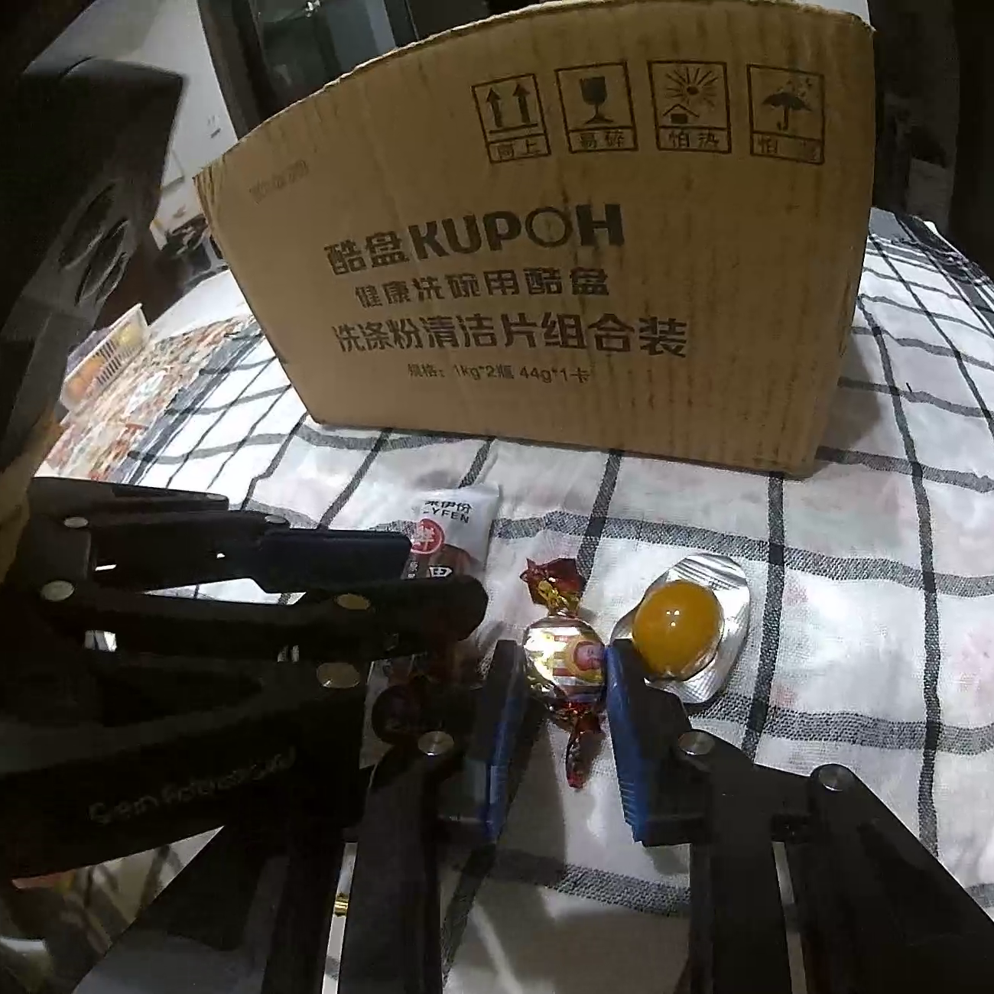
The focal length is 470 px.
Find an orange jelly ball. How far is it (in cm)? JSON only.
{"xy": [677, 626], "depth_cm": 11.9}
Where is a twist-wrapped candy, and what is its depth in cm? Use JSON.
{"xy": [562, 647], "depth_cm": 11.9}
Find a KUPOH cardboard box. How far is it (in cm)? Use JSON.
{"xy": [592, 222], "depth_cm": 10.2}
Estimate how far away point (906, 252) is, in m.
0.28
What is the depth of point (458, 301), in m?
0.14
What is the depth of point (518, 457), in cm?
18.5
